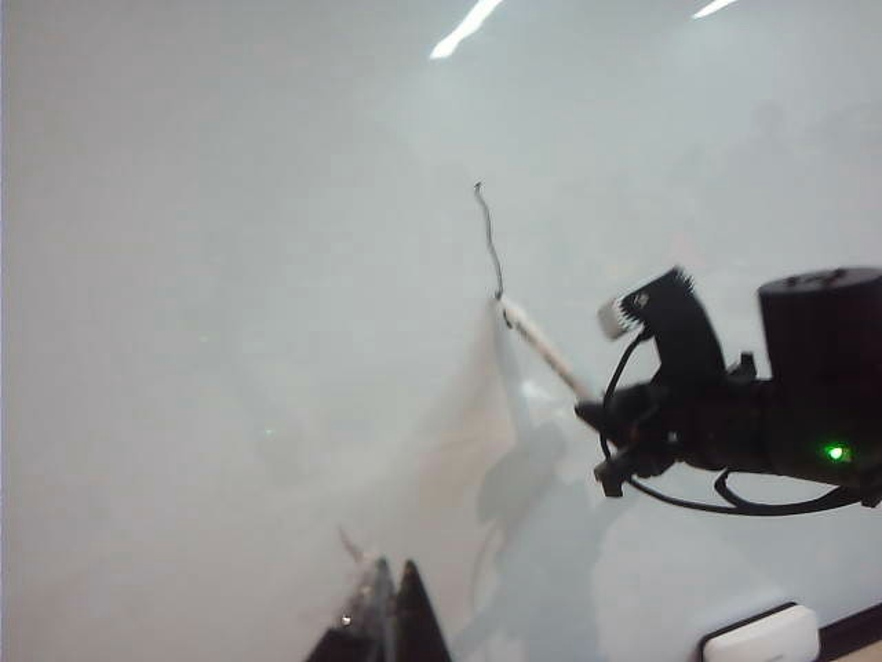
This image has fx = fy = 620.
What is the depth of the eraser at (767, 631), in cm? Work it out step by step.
Real span ≈ 11.4 cm
Edge pixels: (711, 631), (819, 631)
Span in the image = 819 - 711 = 108 px
Distance from the camera = focal length · real span / span in the image = 620 · 11.4 / 108 = 65.4 cm
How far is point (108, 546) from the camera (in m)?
0.486
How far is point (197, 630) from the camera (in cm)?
51.2
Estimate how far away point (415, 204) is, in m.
0.513
